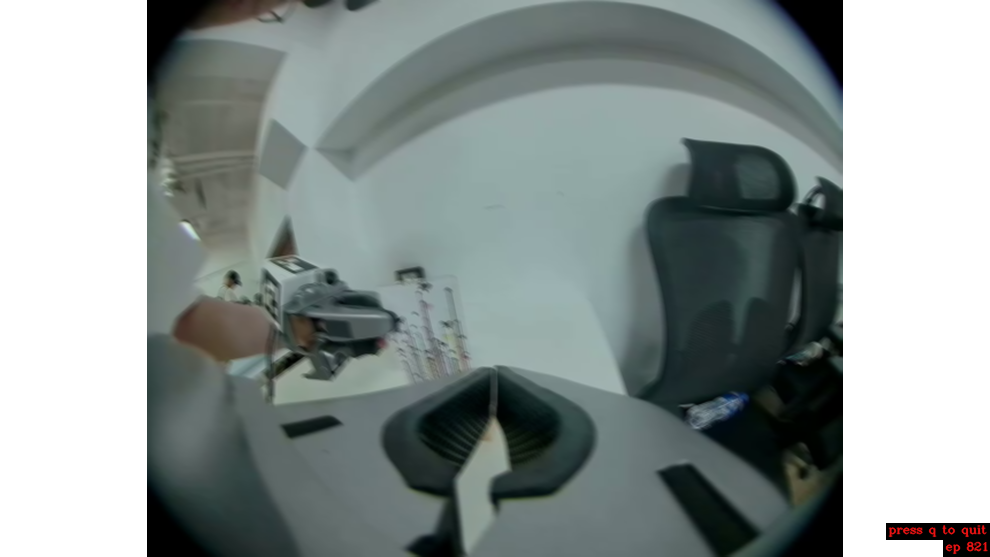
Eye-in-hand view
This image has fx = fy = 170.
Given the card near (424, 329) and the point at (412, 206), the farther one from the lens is the point at (412, 206).
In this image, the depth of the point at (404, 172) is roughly 49 centimeters.
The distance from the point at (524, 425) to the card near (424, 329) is 12 centimeters.
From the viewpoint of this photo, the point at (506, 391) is 9 centimeters away.
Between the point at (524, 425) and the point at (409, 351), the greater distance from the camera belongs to the point at (409, 351).
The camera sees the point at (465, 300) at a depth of 56 centimeters.
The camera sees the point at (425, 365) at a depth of 17 centimeters.
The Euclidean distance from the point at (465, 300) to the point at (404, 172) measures 48 centimeters.
